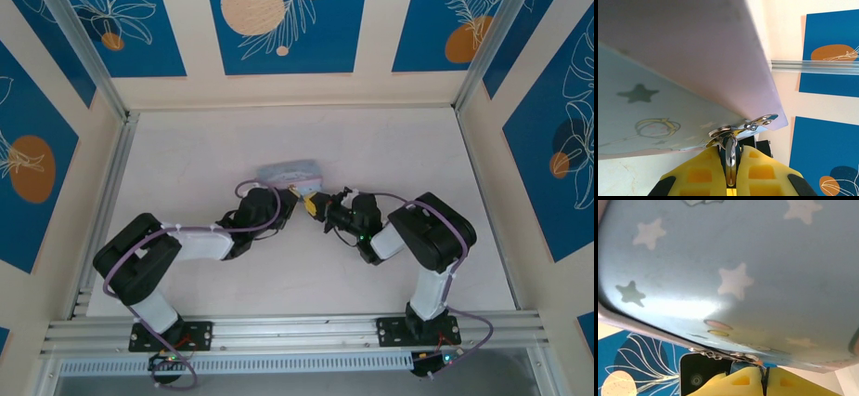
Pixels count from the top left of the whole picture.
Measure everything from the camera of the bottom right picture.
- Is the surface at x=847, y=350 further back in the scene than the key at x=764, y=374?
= nope
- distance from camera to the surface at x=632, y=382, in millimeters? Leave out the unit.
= 795
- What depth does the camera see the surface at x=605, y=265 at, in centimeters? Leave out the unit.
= 4.9
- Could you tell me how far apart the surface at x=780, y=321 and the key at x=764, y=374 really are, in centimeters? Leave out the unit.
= 4.6
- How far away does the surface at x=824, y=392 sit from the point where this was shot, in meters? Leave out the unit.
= 0.071
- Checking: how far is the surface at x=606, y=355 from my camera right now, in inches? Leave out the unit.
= 32.4
